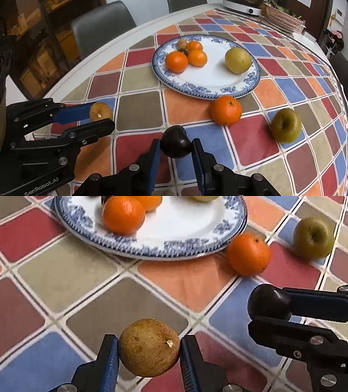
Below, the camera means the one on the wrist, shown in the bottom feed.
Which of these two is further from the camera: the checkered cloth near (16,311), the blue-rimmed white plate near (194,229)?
The blue-rimmed white plate.
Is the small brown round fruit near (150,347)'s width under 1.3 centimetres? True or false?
False.
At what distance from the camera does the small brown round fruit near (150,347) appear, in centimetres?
Approx. 10.2 centimetres.
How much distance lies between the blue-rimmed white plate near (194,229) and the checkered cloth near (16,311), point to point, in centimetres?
Approx. 18.5 centimetres.
